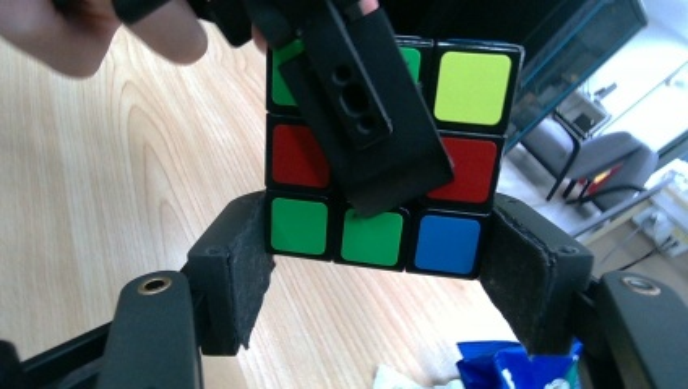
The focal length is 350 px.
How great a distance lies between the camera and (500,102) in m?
0.073

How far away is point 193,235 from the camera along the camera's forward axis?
0.207 m

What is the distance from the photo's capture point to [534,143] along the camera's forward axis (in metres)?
2.893

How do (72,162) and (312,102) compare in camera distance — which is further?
(72,162)

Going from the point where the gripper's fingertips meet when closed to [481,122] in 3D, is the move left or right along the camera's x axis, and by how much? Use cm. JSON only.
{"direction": "right", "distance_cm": 2.0}

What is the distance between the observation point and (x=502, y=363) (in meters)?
0.209

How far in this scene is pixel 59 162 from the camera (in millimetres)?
194

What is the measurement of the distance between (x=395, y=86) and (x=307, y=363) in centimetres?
16.9

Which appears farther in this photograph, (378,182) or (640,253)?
(640,253)

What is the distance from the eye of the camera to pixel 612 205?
2894mm

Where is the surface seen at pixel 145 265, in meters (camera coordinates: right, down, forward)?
(-0.102, 0.036, 0.181)

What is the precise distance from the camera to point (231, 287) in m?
0.069

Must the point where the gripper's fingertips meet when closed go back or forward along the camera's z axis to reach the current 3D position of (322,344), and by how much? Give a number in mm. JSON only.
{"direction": "forward", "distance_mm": 91}

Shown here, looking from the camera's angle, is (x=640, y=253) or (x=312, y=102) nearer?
(x=312, y=102)

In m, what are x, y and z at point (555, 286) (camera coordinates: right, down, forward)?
(0.040, 0.017, 0.066)

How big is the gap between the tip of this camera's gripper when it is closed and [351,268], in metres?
0.153

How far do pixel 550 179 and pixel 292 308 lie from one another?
142.70 inches

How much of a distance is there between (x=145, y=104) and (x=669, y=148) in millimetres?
4472

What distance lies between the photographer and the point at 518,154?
332.8 centimetres

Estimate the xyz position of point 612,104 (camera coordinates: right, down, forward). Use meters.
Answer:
(2.714, -0.915, 3.504)

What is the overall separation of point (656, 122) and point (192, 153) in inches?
175.77

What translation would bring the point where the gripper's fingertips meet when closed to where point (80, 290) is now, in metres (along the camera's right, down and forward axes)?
(-0.128, 0.035, 0.046)

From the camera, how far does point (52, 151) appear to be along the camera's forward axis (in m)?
0.196

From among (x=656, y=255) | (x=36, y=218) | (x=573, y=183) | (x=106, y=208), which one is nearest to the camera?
(x=36, y=218)

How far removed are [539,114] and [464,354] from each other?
1821 mm

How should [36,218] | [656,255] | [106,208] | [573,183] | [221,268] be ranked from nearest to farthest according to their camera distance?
[221,268] < [36,218] < [106,208] < [656,255] < [573,183]

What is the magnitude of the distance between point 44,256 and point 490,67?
7.70 inches
